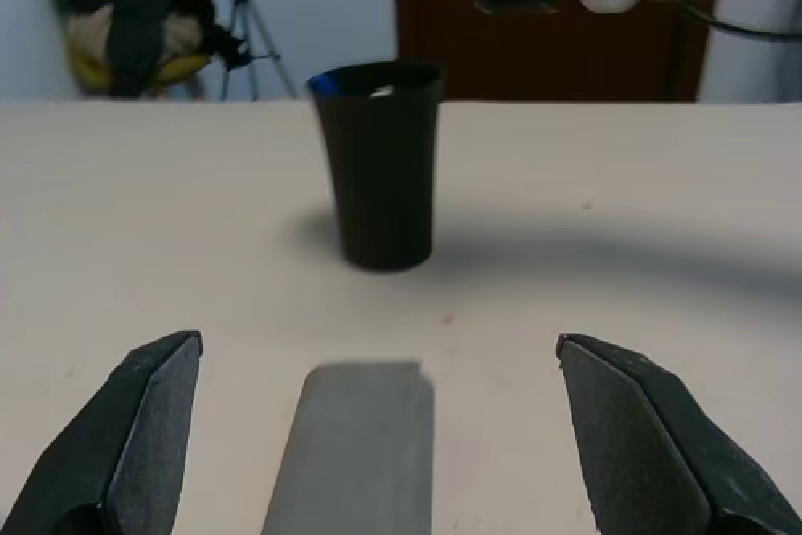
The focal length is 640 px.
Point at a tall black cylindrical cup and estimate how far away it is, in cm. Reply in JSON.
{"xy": [378, 108], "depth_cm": 33.2}
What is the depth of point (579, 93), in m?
2.004
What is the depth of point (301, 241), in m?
0.447
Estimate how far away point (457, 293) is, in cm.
36.8
